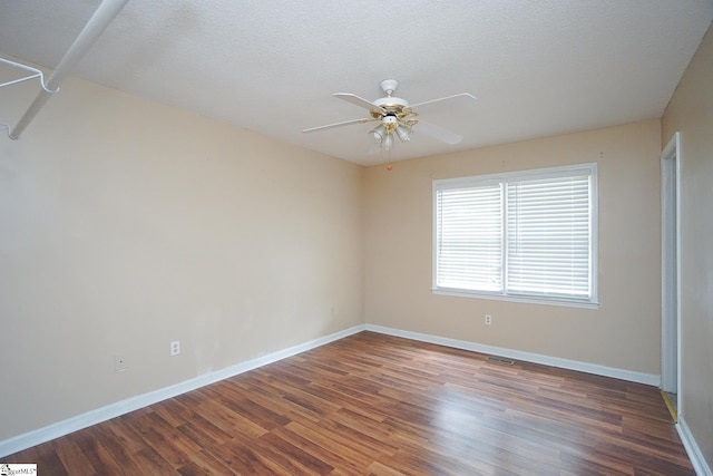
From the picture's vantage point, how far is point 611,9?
173 centimetres

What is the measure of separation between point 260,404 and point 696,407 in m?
3.01

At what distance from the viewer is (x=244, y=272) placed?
3.65 metres

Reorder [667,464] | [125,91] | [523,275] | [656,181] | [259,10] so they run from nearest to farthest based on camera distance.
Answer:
[259,10]
[667,464]
[125,91]
[656,181]
[523,275]

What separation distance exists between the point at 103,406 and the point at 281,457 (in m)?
1.50

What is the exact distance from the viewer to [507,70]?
2.35 metres

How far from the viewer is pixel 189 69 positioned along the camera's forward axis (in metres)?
2.39

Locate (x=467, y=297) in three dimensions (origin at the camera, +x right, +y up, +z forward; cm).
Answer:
(139, -74, 437)

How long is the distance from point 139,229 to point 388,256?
3191 mm

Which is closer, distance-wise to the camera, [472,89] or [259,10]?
[259,10]

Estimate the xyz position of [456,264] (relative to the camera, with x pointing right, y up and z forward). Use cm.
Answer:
(129, -35, 450)

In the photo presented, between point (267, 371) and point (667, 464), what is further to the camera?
point (267, 371)

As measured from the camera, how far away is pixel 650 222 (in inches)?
130

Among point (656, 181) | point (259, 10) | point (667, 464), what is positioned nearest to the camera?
point (259, 10)

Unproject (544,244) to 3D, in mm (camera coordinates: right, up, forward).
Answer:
(2085, -74, 3859)

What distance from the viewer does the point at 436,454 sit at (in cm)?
223

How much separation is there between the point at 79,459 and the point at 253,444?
3.41ft

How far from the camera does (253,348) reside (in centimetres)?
373

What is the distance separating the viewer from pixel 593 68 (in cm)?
232

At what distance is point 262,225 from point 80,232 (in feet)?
5.34

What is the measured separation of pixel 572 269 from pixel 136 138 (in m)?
4.33

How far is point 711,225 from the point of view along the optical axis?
1.88 meters

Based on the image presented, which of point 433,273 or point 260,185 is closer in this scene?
point 260,185
